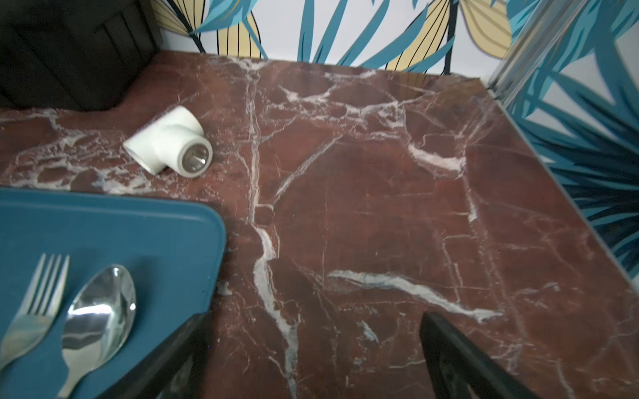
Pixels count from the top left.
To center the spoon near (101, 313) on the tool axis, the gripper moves 12.8 cm left and 2.9 cm down.
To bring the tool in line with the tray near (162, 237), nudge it left.
